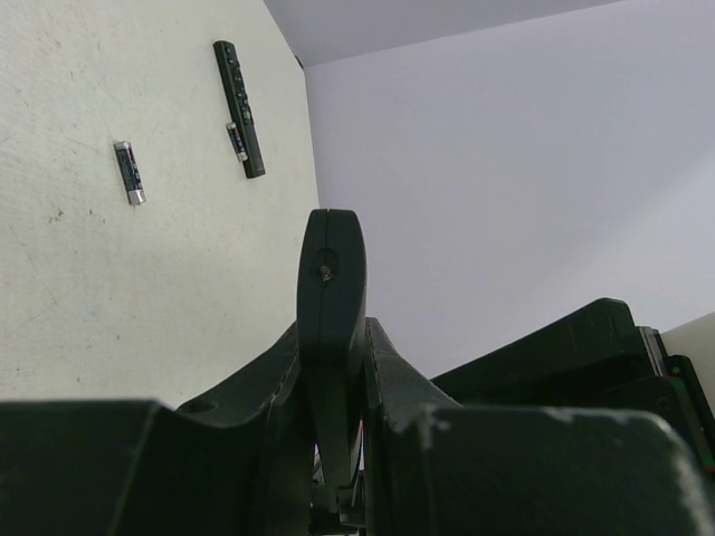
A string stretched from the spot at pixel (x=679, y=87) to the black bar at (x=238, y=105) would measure 800 millimetres.
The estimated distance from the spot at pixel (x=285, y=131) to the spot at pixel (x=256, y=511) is 708 millimetres.
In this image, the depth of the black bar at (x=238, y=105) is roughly 498 millimetres.
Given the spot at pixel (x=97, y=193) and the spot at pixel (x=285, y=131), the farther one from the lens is the spot at pixel (x=285, y=131).
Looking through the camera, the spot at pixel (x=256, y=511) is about 66 millimetres away.
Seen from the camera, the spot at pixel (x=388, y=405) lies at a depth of 75 millimetres.
